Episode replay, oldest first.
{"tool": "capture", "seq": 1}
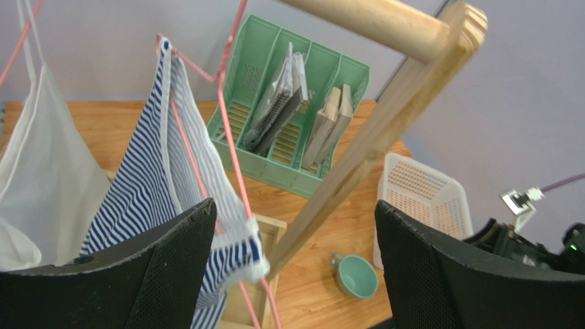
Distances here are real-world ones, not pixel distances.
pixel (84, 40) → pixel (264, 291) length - 65.1 cm
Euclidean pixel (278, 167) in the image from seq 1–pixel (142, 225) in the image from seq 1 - 40.8 cm
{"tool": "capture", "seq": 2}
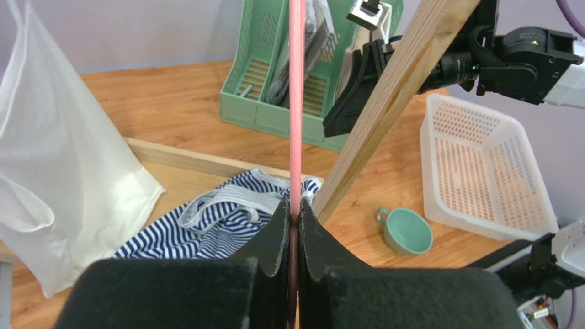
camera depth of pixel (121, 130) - 62.4 cm
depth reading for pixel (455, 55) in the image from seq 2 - 34.9 cm
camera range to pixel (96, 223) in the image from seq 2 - 49.2 cm
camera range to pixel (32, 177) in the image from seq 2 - 30.3 cm
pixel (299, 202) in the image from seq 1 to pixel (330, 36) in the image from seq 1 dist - 48.5 cm
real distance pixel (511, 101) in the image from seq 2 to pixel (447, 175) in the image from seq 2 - 30.6 cm
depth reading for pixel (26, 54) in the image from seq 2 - 31.0 cm
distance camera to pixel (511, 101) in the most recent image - 81.0 cm
